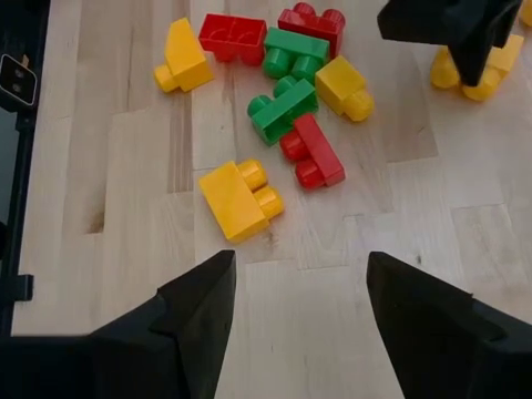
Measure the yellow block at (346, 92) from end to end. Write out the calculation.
Actual size: about 6.1 cm
Edges: (323, 68), (368, 115)
Size in pixels = sqrt((368 - 323)^2 + (115 - 68)^2) = 65 px
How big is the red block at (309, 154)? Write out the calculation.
Actual size: about 6.0 cm
Edges: (294, 129), (327, 185)
Size in pixels = sqrt((327 - 294)^2 + (185 - 129)^2) = 65 px
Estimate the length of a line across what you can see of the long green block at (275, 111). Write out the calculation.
Actual size: about 6.5 cm
Edges: (255, 128), (311, 84)
Size in pixels = sqrt((311 - 255)^2 + (128 - 84)^2) = 71 px
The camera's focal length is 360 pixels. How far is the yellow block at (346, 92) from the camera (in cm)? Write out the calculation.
Distance = focal length * actual size / size in pixels = 360 * 6.1 / 65 = 33.8 cm
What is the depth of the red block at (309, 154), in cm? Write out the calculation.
Distance = focal length * actual size / size in pixels = 360 * 6.0 / 65 = 33.2 cm
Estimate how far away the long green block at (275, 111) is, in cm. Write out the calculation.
Distance = focal length * actual size / size in pixels = 360 * 6.5 / 71 = 33.0 cm
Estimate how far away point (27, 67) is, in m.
0.420
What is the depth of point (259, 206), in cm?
31.0
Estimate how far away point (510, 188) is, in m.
0.312
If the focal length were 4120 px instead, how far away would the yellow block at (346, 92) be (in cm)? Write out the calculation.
Distance = focal length * actual size / size in pixels = 4120 * 6.1 / 65 = 386.6 cm
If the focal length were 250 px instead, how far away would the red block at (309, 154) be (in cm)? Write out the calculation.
Distance = focal length * actual size / size in pixels = 250 * 6.0 / 65 = 23.1 cm
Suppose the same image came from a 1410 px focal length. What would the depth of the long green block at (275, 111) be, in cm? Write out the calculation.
Distance = focal length * actual size / size in pixels = 1410 * 6.5 / 71 = 129.1 cm
